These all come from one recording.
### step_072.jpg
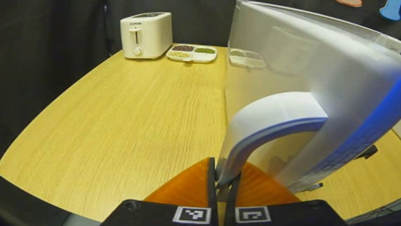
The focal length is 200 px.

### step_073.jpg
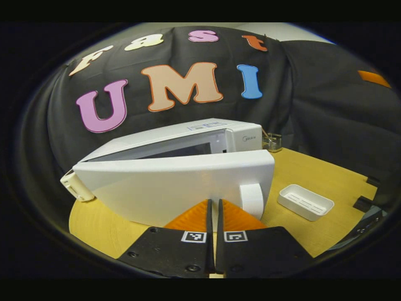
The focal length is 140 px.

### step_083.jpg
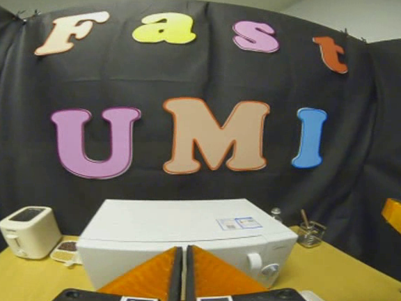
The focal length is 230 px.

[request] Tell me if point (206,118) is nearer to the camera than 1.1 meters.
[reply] Yes.
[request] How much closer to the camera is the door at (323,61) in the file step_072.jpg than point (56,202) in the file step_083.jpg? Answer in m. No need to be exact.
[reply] 0.54 meters.
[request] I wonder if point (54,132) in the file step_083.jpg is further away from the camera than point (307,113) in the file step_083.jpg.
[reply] No.
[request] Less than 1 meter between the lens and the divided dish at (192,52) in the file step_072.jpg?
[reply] Yes.
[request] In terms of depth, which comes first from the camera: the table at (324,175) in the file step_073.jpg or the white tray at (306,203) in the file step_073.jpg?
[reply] The white tray.
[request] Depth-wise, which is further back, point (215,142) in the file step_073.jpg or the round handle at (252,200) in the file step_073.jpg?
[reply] Point (215,142) in the file step_073.jpg.
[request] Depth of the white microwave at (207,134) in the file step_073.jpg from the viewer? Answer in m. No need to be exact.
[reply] About 0.25 meters.
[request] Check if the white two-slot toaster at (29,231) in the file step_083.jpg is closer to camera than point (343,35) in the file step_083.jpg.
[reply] Yes.
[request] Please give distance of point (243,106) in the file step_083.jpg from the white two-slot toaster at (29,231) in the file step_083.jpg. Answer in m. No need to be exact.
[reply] About 0.78 meters.
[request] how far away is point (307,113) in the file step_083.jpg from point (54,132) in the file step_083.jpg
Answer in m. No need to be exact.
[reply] About 0.88 meters.
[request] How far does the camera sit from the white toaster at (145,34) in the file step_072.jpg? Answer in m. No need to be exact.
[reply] About 0.53 meters.
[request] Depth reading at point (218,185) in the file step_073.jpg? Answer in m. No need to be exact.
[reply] About 0.13 meters.
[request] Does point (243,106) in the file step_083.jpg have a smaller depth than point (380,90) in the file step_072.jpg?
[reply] No.
